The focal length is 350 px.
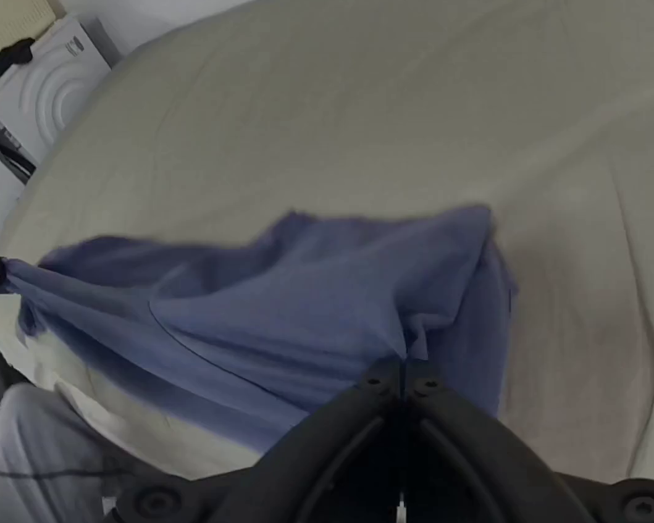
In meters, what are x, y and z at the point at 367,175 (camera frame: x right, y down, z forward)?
(0.034, -0.074, 0.297)

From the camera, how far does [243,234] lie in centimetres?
32.3

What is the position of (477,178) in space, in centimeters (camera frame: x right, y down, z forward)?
(11.6, -6.4, 24.9)

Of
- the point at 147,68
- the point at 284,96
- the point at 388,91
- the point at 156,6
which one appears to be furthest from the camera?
the point at 156,6

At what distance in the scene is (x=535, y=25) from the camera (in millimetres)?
311

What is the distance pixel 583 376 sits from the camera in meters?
0.16

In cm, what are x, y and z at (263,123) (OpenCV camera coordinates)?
(-8.3, -16.4, 40.6)

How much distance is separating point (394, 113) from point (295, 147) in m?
0.11

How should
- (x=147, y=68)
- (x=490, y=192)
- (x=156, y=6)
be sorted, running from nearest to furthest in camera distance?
(x=490, y=192) → (x=147, y=68) → (x=156, y=6)

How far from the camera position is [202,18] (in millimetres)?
1068

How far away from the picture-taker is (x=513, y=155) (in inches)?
9.64

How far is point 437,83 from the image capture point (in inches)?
12.63

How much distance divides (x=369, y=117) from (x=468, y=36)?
18.3cm

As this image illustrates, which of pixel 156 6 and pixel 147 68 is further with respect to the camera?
pixel 156 6

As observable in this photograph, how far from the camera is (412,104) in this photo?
32.0 centimetres

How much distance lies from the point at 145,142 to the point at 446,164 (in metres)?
0.51

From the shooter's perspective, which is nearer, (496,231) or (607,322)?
(607,322)

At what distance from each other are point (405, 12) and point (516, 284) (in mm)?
465

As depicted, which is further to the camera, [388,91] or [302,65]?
[302,65]

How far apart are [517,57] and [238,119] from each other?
0.36 m

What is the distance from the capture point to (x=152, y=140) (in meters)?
0.53

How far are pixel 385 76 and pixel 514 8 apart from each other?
0.23 m

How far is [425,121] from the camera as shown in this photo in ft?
0.99
